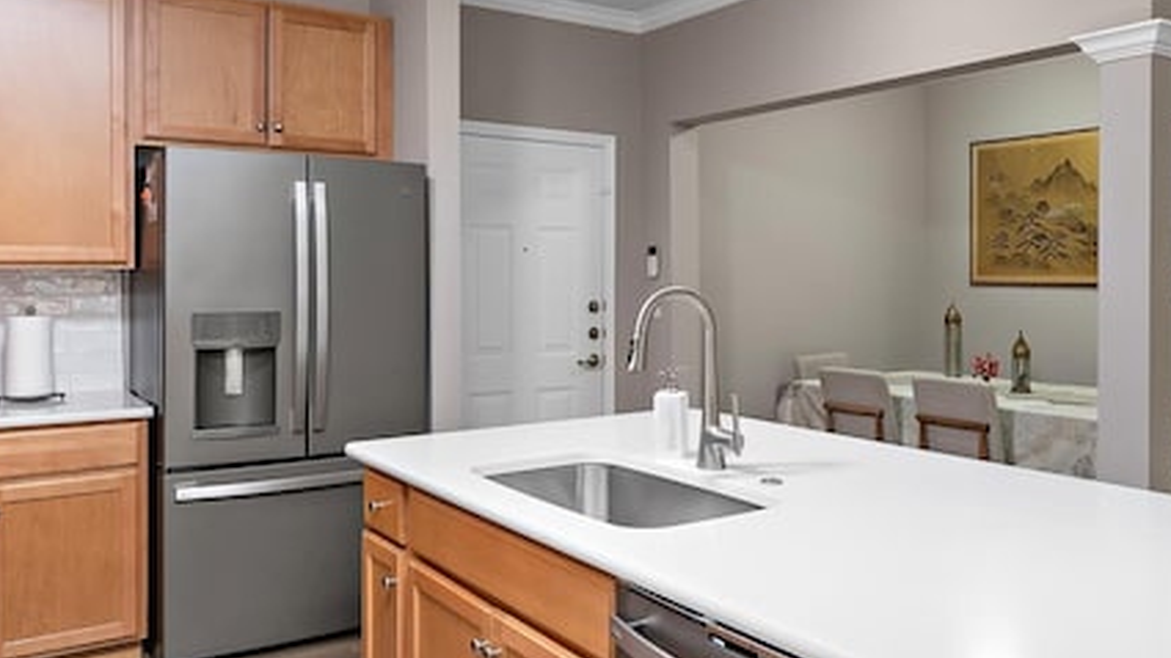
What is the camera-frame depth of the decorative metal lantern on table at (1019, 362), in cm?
482.4
